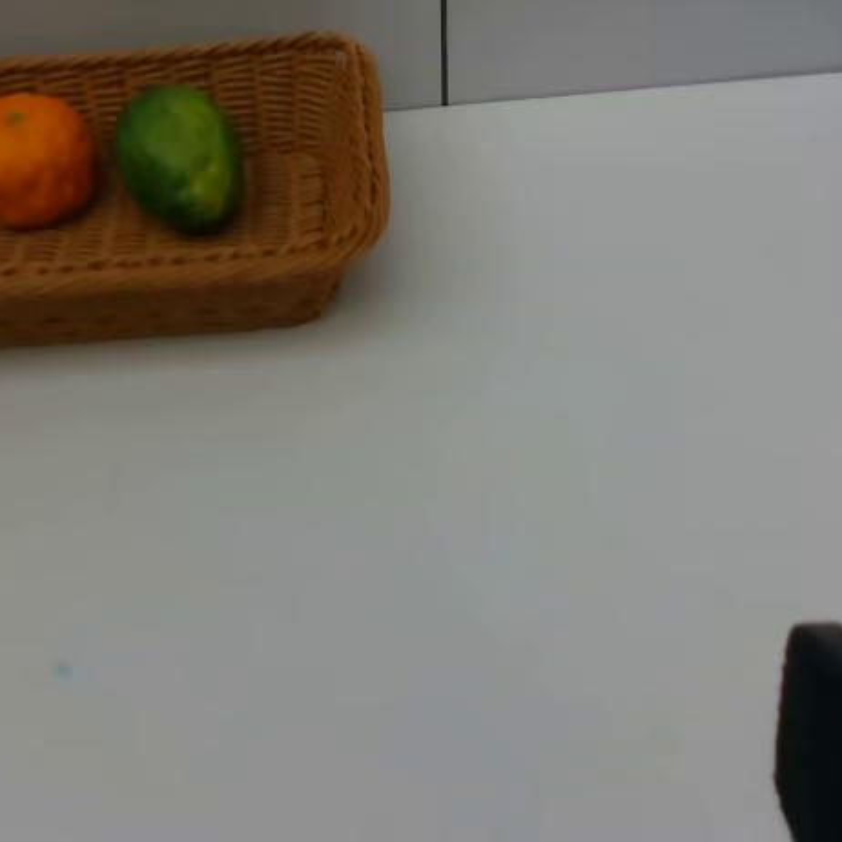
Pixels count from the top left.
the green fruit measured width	6 centimetres
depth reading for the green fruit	56 centimetres
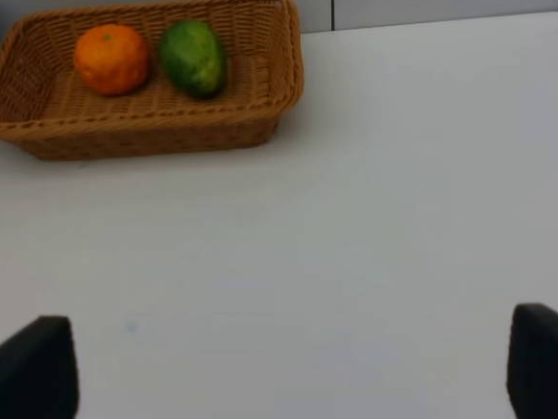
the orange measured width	7 centimetres
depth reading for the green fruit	56 centimetres
